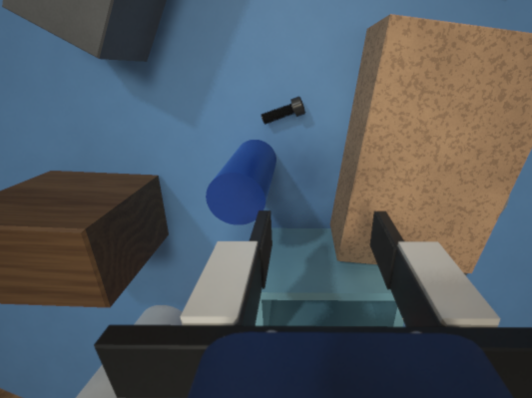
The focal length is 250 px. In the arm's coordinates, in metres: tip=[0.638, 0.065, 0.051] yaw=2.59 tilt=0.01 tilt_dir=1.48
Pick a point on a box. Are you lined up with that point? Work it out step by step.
Box: at (442, 131)
Spot straight below the gripper: (314, 172)
Gap right in the image ~ 0.065 m
Gap up in the image ~ 0.043 m
Image right, in the arm's axes = (cos(yaw), sin(yaw)) = (cos(2.59), sin(2.59)) = (-0.852, 0.524)
Image up, in the arm's axes = (-sin(yaw), cos(yaw)) = (-0.524, -0.852)
Move = gap right * image right + gap up * image up = 0.065 * (-0.852, 0.524) + 0.043 * (-0.524, -0.852) = (-0.078, -0.003) m
New position = tip + move = (0.638, 0.065) + (-0.078, -0.003) = (0.560, 0.062) m
Distance to move = sqrt((-0.078)**2 + (-0.003)**2) = 0.078 m
Lined up (within 0.02 m)? 0.078 >= 0.02, so no
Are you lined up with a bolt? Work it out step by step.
Bolt: at (284, 111)
Spot straight below the gripper: (314, 172)
Gap right in the image ~ -0.021 m
Gap up in the image ~ 0.047 m
Image right, in the arm's axes = (cos(yaw), sin(yaw)) = (cos(2.59), sin(2.59)) = (-0.852, 0.524)
Image up, in the arm's axes = (-sin(yaw), cos(yaw)) = (-0.524, -0.852)
Move = gap right * image right + gap up * image up = -0.021 * (-0.852, 0.524) + 0.047 * (-0.524, -0.852) = (-0.007, -0.051) m
New position = tip + move = (0.638, 0.065) + (-0.007, -0.051) = (0.631, 0.014) m
Distance to move = sqrt((-0.007)**2 + (-0.051)**2) = 0.051 m
Lined up (within 0.02 m)? 0.051 >= 0.02, so no
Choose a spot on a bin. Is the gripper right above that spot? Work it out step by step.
Bin: at (321, 278)
Spot straight below the gripper: (314, 172)
Gap right in the image ~ 0.003 m
Gap up in the image ~ -0.051 m
Image right, in the arm's axes = (cos(yaw), sin(yaw)) = (cos(2.59), sin(2.59)) = (-0.852, 0.524)
Image up, in the arm's axes = (-sin(yaw), cos(yaw)) = (-0.524, -0.852)
Move = gap right * image right + gap up * image up = 0.003 * (-0.852, 0.524) + (-0.051) * (-0.524, -0.852) = (0.024, 0.045) m
New position = tip + move = (0.638, 0.065) + (0.024, 0.045) = (0.662, 0.110) m
Distance to move = sqrt(0.024**2 + 0.045**2) = 0.051 m
Lined up (within 0.02 m)? 0.051 >= 0.02, so no
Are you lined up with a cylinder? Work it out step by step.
Cylinder: at (243, 184)
Spot straight below the gripper: (314, 172)
Gap right in the image ~ -0.039 m
Gap up in the image ~ 0.019 m (as if seen from straight overhead; perspective puts the point's pixel below the landing spot)
Image right, in the arm's axes = (cos(yaw), sin(yaw)) = (cos(2.59), sin(2.59)) = (-0.852, 0.524)
Image up, in the arm's axes = (-sin(yaw), cos(yaw)) = (-0.524, -0.852)
Move = gap right * image right + gap up * image up = -0.039 * (-0.852, 0.524) + 0.019 * (-0.524, -0.852) = (0.023, -0.037) m
New position = tip + move = (0.638, 0.065) + (0.023, -0.037) = (0.661, 0.028) m
Distance to move = sqrt(0.023**2 + (-0.037)**2) = 0.044 m
Lined up (within 0.02 m)? 0.044 >= 0.02, so no
